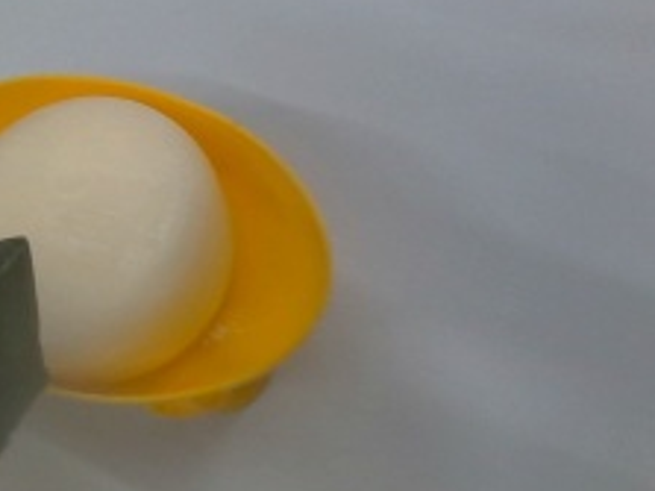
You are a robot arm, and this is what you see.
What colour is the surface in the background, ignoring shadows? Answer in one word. White
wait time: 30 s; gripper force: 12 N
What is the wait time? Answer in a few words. 30 s
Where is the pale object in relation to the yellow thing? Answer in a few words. Inside the yellow thing
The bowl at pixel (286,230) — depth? 16.0 cm
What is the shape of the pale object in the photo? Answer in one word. Round
